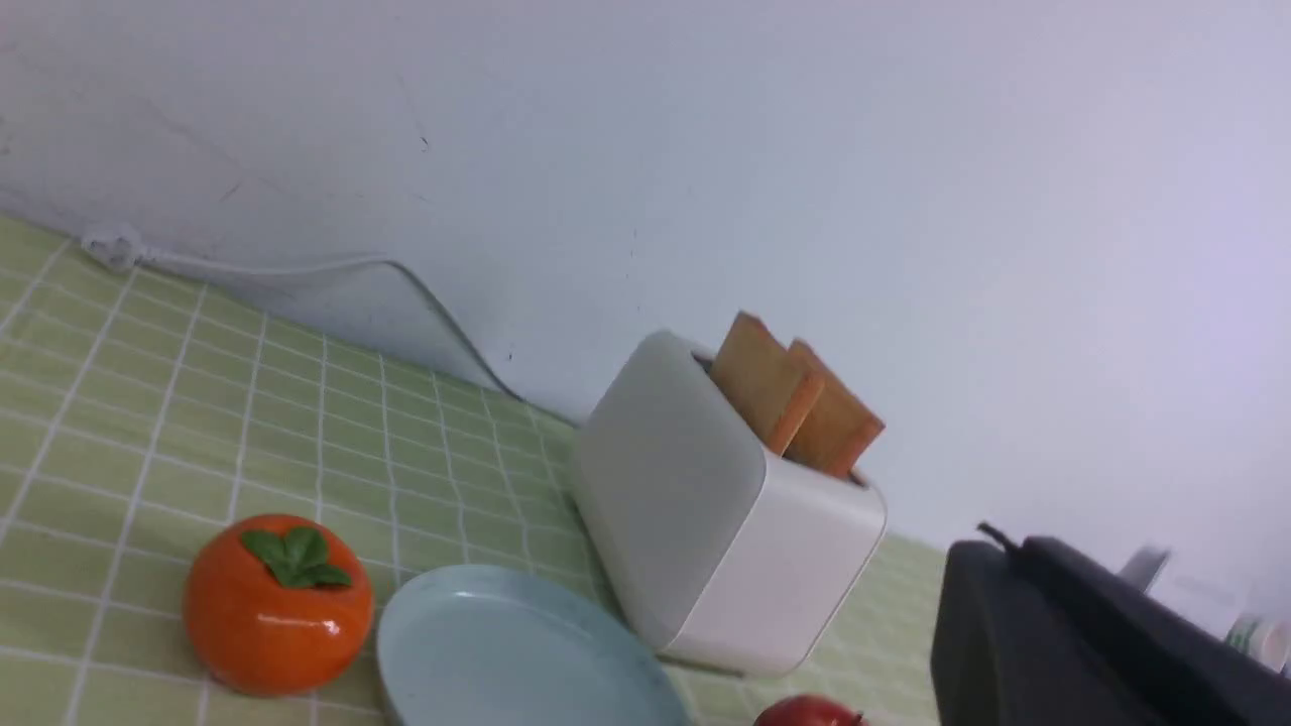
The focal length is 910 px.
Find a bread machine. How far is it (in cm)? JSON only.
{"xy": [707, 504], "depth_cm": 56.5}
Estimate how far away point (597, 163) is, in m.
0.802
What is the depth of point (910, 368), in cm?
101.2
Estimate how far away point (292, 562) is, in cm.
41.1
